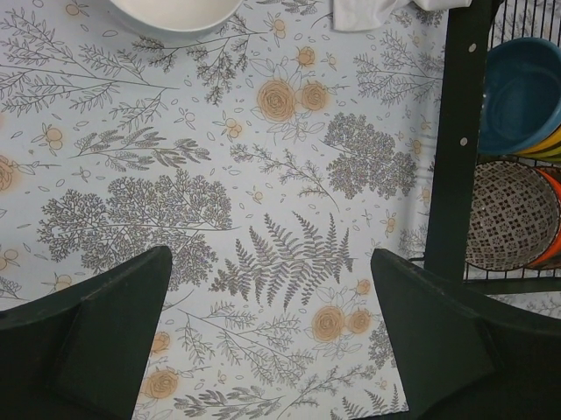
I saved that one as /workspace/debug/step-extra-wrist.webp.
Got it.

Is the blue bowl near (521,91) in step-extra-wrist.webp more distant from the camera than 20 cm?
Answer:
Yes
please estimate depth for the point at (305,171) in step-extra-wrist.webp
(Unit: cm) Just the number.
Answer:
34.6
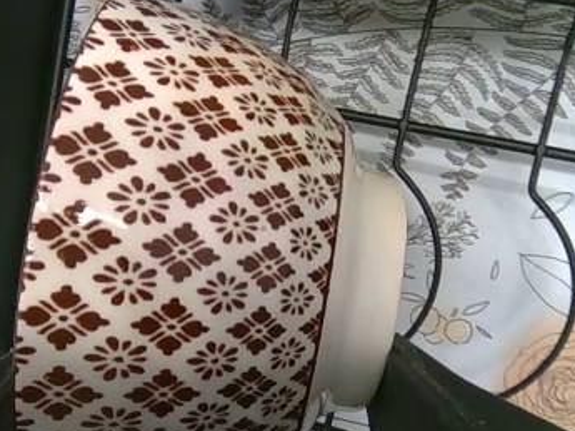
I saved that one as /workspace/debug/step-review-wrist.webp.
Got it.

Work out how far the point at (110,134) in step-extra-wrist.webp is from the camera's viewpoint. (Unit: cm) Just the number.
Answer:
27.8
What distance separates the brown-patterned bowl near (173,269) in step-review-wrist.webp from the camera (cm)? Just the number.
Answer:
9.5
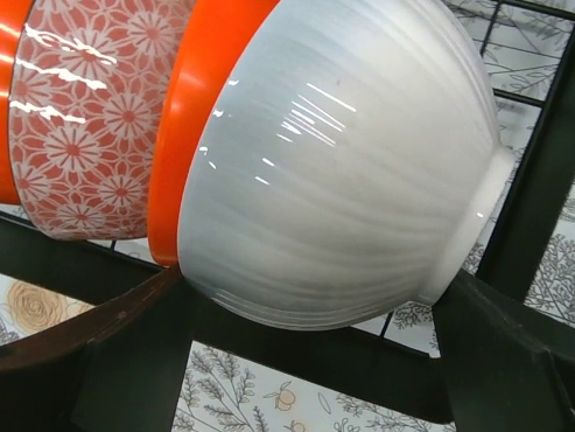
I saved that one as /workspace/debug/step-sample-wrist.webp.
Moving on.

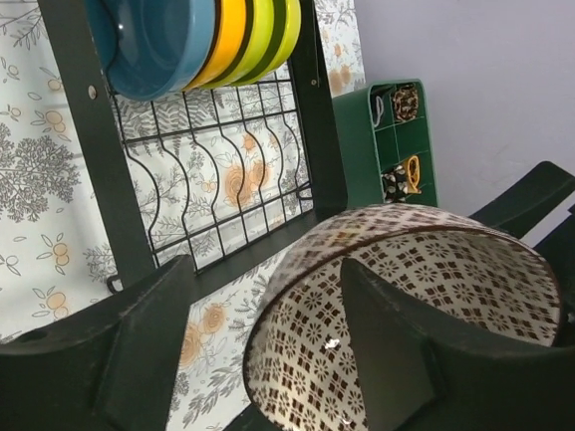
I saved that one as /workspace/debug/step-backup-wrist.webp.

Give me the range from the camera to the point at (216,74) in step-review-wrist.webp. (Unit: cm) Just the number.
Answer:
11.3
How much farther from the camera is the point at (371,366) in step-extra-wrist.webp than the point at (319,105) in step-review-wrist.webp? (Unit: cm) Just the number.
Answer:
26.8
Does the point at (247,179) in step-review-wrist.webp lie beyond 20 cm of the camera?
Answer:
No
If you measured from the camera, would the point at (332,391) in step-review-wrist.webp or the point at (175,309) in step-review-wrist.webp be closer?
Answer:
point at (175,309) in step-review-wrist.webp
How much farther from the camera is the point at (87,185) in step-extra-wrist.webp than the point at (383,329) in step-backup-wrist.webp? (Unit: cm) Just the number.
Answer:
19.4
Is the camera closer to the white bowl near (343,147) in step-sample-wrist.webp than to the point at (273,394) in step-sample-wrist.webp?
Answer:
Yes
